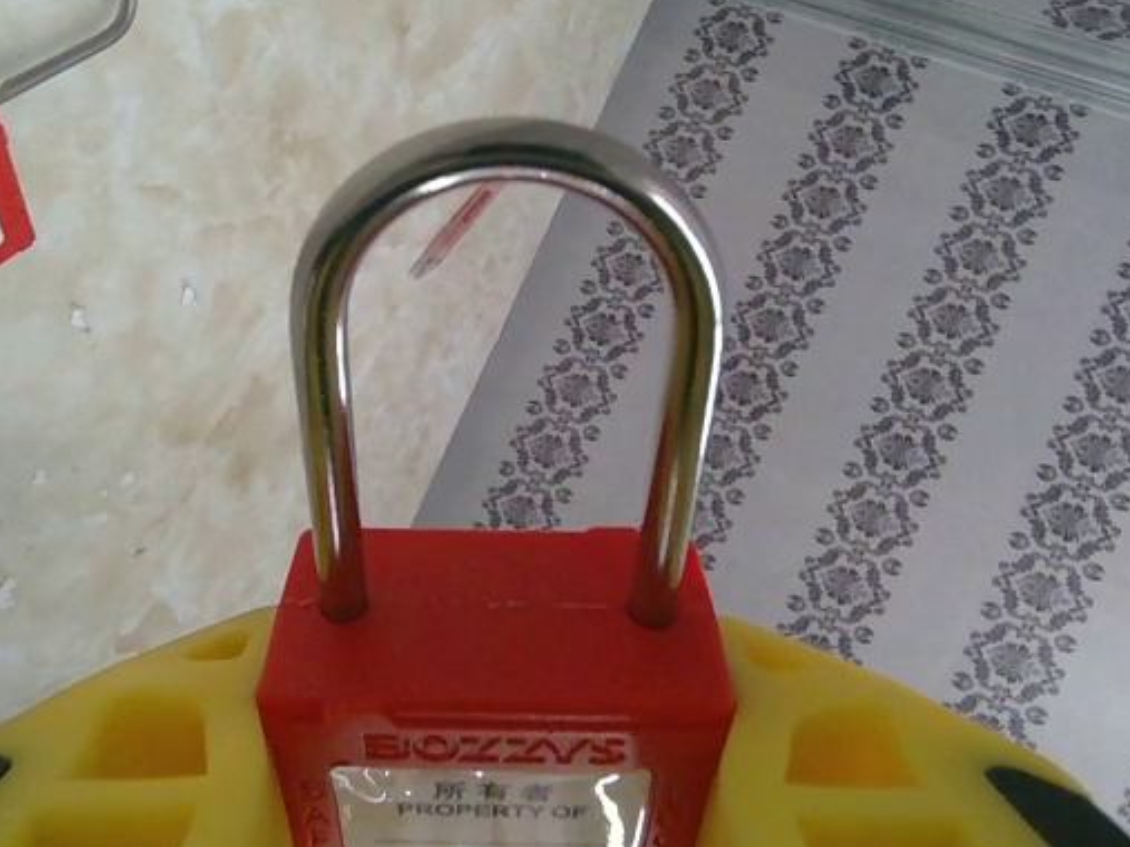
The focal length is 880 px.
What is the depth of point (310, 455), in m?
0.073
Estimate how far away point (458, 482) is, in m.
0.787
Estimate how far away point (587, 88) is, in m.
0.688
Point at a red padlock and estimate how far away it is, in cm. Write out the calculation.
Location: (507, 707)
Edges: (310, 499), (694, 499)
Size in the image = 694 - 310 = 384 px
True size ≈ 3.2 cm
Depth = focal length * true size / size in the image = 880 * 3.2 / 384 = 7.3 cm
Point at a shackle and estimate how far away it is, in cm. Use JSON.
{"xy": [495, 150], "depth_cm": 6.1}
